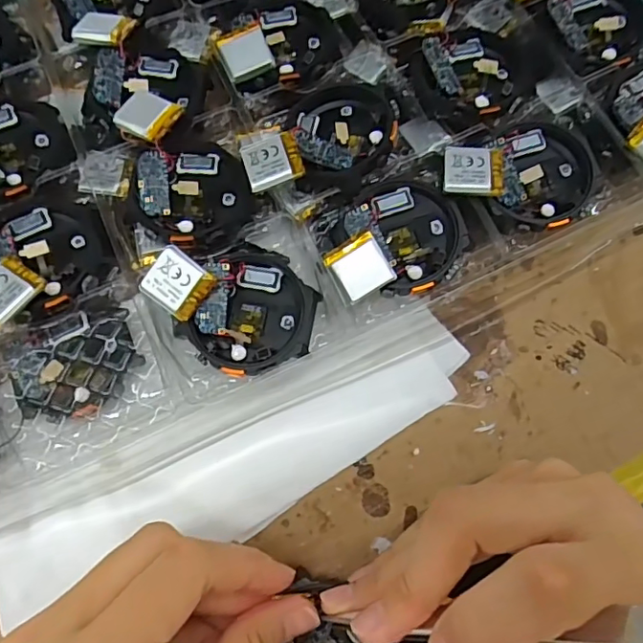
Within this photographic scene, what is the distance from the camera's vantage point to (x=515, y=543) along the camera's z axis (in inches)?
6.32

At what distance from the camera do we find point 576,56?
0.252m

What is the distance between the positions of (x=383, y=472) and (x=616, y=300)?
13.3 centimetres

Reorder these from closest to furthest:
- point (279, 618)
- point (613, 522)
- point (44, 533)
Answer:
point (613, 522), point (279, 618), point (44, 533)

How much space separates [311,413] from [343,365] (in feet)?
0.082

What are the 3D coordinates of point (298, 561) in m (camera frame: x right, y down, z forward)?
(-0.009, 0.097, 0.221)

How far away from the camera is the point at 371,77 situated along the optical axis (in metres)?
0.267

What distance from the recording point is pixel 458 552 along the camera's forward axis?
15.9 cm

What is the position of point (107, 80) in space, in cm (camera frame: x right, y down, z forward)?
(-9.6, -10.8, 24.7)

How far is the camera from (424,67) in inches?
9.82

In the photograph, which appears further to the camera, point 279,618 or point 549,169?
point 549,169

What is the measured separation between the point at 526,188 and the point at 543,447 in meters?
0.111

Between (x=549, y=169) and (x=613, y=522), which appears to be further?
(x=549, y=169)

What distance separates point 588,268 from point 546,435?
0.272 feet

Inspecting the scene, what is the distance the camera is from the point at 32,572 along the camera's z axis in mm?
215

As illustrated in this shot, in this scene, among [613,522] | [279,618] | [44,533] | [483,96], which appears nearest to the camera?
[613,522]

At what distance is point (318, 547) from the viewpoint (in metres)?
0.222

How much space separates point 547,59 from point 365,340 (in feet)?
0.518

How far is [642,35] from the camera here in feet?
0.834

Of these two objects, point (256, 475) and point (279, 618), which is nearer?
point (279, 618)

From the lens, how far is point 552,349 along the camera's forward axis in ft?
0.811

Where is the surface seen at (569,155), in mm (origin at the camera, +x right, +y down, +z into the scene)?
(108, -72, 239)

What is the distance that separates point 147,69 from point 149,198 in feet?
0.230
